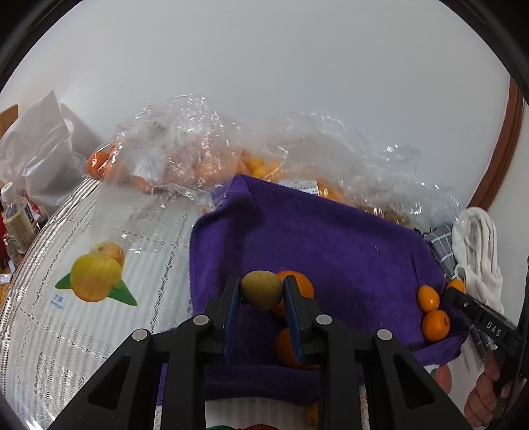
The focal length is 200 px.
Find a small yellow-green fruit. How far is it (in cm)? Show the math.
Position in the image: (261, 289)
Edge pixels: (261, 270), (261, 311)
Span in pixels = 311 - 270 = 41 px
Real span: about 2.5 cm
Depth = focal length * real span / span in pixels = 200 * 2.5 / 41 = 12.2 cm
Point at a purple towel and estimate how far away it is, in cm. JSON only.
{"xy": [330, 238], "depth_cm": 25.3}
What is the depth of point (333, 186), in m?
0.282
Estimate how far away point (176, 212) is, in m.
0.214
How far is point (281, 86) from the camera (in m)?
0.263
